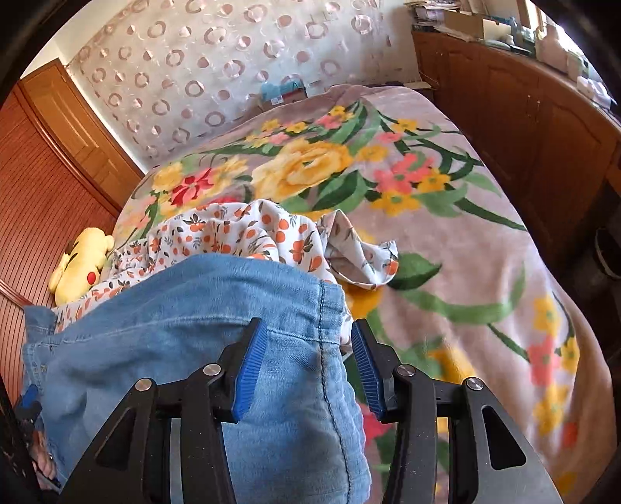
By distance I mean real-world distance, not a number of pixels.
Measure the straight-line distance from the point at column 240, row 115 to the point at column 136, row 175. around 1.0m
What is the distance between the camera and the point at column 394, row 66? around 1.1m
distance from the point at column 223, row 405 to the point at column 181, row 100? around 1.9m
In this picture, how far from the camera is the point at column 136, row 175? around 1.6m
